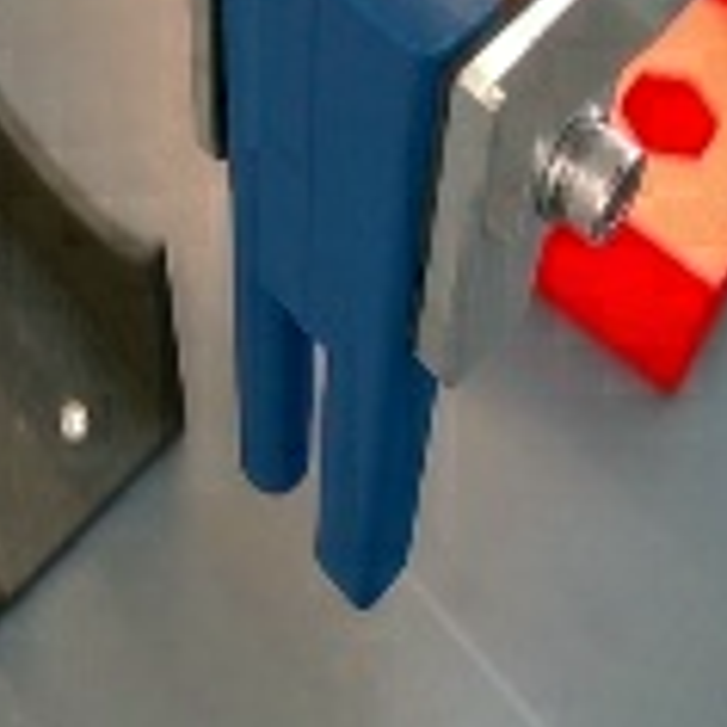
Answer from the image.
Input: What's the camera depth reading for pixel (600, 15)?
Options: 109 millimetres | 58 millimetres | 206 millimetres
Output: 109 millimetres
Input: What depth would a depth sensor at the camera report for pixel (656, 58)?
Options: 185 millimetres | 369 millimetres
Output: 369 millimetres
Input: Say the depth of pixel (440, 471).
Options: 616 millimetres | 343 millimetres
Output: 343 millimetres
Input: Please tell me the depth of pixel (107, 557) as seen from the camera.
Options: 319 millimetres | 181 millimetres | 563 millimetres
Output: 319 millimetres
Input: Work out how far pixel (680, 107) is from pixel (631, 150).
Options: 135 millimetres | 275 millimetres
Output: 275 millimetres
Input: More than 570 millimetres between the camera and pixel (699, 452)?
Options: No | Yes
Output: No
